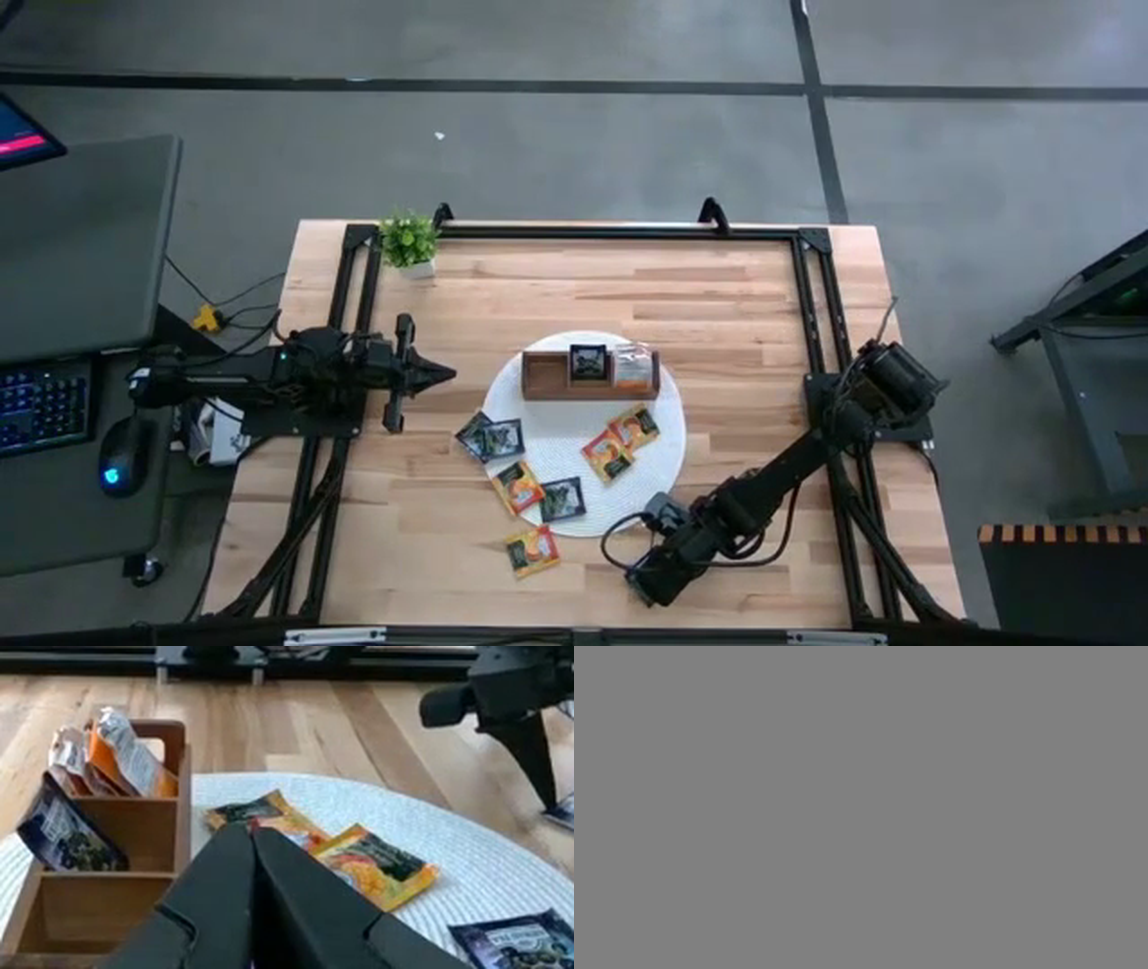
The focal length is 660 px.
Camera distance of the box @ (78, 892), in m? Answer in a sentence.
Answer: It's 0.307 m away.
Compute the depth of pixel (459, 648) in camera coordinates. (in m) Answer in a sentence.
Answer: It's about 0.793 m away.
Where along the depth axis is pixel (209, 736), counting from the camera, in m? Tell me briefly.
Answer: 0.583 m, roughly.
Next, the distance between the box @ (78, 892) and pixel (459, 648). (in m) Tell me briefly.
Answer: Close to 0.616 m.
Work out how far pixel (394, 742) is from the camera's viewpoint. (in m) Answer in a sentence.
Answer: It's 0.596 m away.
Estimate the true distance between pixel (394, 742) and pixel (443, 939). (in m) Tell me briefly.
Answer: Somewhere around 0.266 m.
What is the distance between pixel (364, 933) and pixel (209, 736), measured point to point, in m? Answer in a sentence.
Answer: It's about 0.523 m.
